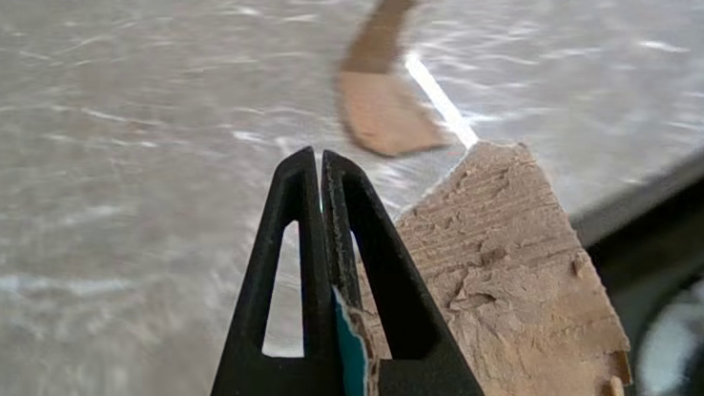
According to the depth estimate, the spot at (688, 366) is 39 in from the camera.
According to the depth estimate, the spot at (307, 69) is 15 in from the camera.
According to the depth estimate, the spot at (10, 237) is 10 in from the camera.
